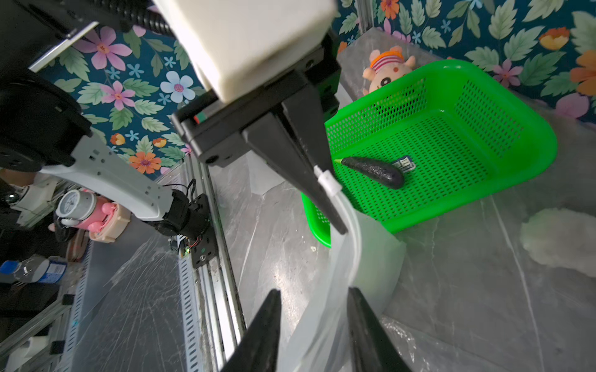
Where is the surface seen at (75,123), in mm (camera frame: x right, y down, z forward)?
(-327, -75, 293)

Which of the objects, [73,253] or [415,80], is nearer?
[415,80]

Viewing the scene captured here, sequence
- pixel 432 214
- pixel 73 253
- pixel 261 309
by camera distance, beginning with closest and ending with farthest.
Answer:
1. pixel 261 309
2. pixel 432 214
3. pixel 73 253

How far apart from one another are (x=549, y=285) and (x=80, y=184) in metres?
0.703

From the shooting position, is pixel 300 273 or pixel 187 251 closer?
pixel 300 273

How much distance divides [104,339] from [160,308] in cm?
17.6

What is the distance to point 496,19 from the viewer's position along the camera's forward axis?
1.345 ft

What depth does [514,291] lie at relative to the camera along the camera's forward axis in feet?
0.990

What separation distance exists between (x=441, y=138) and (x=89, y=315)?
100.8cm

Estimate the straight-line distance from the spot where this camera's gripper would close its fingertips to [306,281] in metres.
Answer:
0.349

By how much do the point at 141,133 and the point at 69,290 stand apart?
0.514m

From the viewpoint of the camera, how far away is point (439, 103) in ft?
1.519

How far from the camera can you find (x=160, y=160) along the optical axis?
2.540 feet

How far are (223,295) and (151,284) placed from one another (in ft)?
0.815

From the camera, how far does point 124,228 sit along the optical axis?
0.698 meters

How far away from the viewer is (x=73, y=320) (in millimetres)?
602

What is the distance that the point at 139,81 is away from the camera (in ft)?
1.928

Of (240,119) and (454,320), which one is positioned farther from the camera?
(454,320)

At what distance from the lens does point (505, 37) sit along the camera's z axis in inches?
16.24

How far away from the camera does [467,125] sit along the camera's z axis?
1.390 feet

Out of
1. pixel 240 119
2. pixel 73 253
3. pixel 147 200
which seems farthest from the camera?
pixel 73 253

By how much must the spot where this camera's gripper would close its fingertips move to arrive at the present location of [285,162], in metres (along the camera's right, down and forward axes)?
(-0.013, -0.060, 0.020)

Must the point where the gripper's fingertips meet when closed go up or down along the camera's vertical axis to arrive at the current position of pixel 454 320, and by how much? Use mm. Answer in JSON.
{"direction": "down", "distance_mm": 144}

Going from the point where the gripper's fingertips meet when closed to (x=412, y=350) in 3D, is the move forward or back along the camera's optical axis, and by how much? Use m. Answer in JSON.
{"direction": "forward", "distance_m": 0.218}

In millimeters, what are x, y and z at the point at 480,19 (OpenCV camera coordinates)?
(358, -314, 435)

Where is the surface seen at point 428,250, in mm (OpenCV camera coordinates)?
(209, 113, 365)

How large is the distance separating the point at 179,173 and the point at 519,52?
947mm
